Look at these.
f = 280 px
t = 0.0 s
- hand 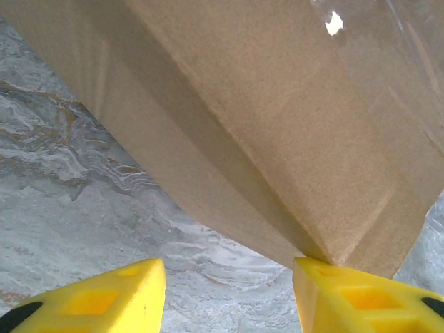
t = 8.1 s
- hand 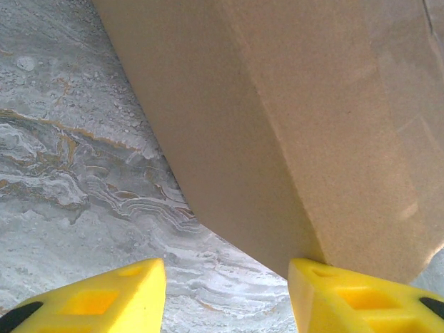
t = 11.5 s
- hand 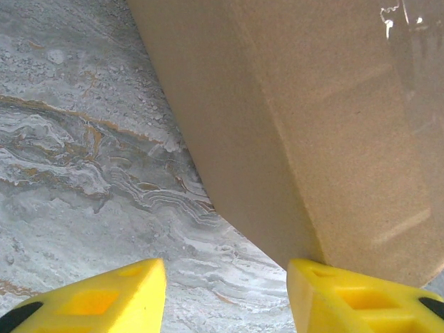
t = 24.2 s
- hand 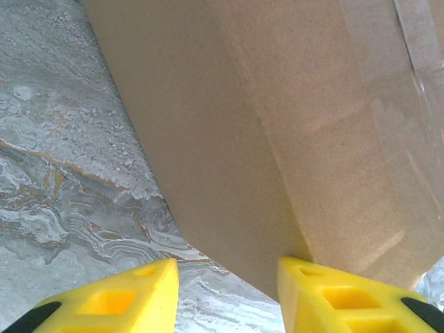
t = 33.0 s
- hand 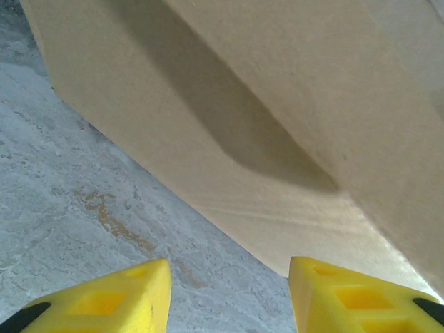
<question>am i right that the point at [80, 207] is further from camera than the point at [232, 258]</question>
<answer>no</answer>
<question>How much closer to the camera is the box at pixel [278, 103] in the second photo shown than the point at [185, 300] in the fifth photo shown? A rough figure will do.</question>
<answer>14 cm</answer>
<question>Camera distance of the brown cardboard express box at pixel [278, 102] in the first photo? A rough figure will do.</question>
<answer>8 cm</answer>
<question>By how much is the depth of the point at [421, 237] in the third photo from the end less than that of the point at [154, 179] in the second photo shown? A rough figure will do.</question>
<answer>13 cm</answer>
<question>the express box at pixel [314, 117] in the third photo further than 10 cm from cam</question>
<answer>no</answer>
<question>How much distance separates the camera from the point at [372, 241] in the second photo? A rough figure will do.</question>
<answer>9 cm</answer>
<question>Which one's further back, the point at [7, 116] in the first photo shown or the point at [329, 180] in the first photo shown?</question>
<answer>the point at [7, 116] in the first photo shown</answer>
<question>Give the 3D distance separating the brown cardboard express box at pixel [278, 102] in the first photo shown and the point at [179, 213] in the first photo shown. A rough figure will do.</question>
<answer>17 cm</answer>
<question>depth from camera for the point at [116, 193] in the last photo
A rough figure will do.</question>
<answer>21 cm</answer>
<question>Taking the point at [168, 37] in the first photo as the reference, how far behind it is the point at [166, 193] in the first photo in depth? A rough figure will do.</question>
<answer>15 cm</answer>
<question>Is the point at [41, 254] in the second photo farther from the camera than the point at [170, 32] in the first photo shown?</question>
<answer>yes</answer>
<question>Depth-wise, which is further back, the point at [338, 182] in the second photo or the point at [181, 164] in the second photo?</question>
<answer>the point at [181, 164] in the second photo</answer>
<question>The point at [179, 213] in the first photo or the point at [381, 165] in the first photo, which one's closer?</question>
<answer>the point at [381, 165] in the first photo</answer>
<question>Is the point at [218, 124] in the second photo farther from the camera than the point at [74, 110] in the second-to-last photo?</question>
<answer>no</answer>
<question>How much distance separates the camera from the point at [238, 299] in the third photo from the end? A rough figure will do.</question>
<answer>24 cm</answer>
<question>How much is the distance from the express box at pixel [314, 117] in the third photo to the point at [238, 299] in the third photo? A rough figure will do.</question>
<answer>21 cm</answer>
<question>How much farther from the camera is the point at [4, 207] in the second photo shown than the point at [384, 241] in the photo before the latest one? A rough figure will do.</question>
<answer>9 cm</answer>
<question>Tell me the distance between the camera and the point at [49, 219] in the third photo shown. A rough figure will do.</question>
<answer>20 cm</answer>
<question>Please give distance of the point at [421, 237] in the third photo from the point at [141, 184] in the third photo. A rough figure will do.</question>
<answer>18 cm</answer>
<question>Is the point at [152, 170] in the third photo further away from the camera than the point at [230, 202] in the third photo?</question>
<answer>yes</answer>
